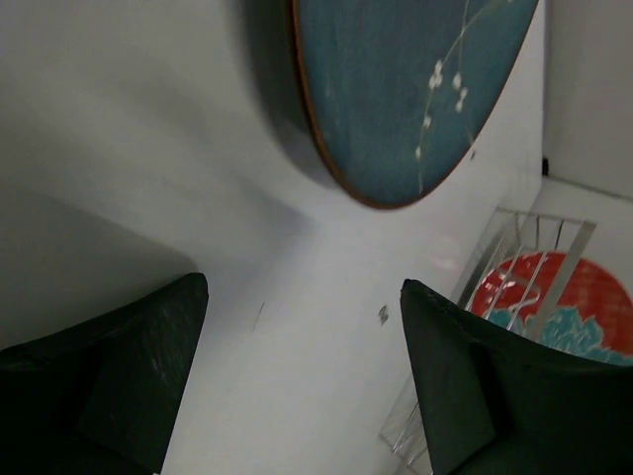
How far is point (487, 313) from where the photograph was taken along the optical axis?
1.848 feet

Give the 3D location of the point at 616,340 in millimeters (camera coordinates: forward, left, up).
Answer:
(514, -402, -133)

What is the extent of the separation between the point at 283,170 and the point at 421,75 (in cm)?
9.8

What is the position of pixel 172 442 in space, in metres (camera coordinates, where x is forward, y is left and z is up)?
(0.178, 0.067, -0.093)

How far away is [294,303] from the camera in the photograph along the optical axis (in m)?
0.213

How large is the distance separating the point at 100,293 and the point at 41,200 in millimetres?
35

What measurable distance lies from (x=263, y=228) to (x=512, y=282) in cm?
50.0

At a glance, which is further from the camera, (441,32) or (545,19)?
(545,19)

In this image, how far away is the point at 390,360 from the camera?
41.2 cm

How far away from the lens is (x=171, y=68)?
4.29 inches

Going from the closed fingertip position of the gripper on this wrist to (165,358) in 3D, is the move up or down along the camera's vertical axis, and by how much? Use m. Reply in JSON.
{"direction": "down", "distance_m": 0.017}

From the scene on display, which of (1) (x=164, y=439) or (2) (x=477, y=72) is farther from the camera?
(2) (x=477, y=72)

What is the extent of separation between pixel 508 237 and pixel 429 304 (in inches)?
23.74

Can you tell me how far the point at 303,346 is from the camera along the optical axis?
243 mm

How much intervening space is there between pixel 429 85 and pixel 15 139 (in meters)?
0.189

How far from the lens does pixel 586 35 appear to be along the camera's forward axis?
16.44 inches

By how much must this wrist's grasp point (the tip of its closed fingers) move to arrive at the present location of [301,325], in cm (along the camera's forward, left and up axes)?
(8.0, 0.3, -3.3)

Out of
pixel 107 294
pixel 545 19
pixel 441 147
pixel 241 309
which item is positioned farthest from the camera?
pixel 545 19

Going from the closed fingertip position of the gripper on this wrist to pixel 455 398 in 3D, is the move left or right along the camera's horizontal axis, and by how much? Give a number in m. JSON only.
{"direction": "right", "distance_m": 0.038}

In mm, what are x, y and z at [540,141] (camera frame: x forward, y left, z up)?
(577, -336, 150)

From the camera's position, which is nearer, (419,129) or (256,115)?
(256,115)

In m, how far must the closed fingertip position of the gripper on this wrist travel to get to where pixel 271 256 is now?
0.035

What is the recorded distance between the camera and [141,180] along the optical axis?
11.6 centimetres

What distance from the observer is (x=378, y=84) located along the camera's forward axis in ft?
0.568

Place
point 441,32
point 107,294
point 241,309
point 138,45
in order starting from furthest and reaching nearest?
point 441,32, point 241,309, point 107,294, point 138,45

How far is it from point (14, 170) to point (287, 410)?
0.222m

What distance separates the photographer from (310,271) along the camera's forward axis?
0.698ft
